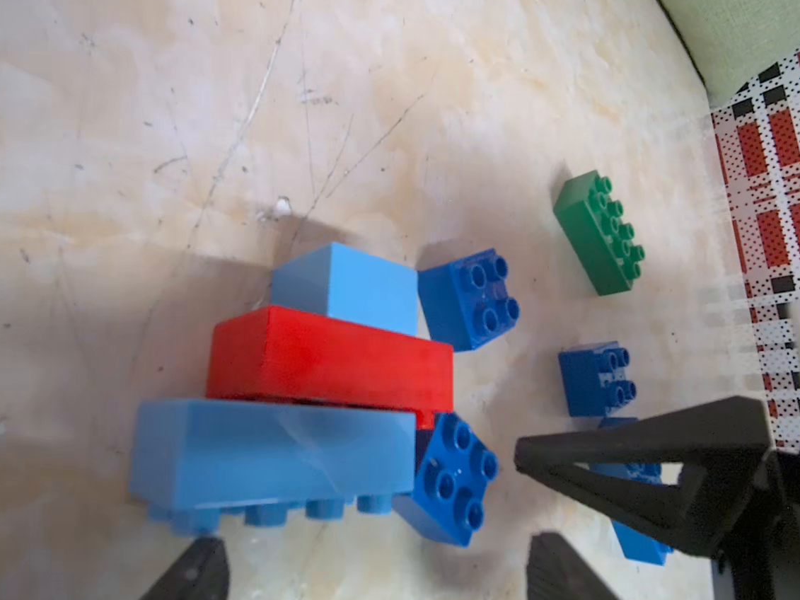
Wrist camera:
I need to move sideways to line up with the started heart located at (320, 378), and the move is 1.3 centimeters to the left.
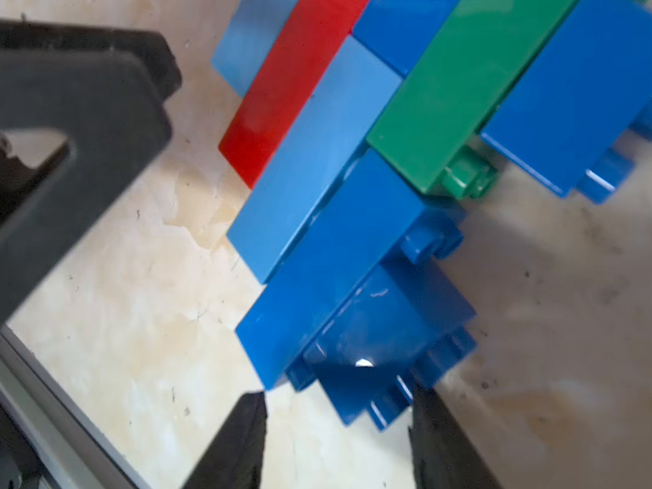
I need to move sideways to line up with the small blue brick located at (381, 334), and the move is 1.1 centimeters to the right.
